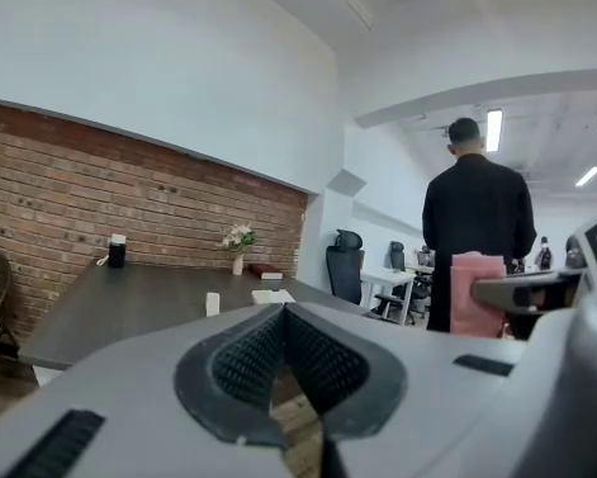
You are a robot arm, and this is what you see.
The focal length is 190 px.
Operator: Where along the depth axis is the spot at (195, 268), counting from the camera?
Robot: 109.2 centimeters
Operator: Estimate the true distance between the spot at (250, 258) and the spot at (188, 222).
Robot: 50.8 centimeters
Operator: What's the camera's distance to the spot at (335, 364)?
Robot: 7.6 centimeters
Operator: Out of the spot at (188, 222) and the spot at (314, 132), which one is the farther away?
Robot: The spot at (314, 132)
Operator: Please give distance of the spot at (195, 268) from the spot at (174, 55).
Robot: 130.1 centimeters
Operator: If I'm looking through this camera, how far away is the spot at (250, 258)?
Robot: 136.1 centimeters
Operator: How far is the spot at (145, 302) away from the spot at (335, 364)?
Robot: 72.9 centimeters
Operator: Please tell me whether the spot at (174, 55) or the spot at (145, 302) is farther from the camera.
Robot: The spot at (174, 55)
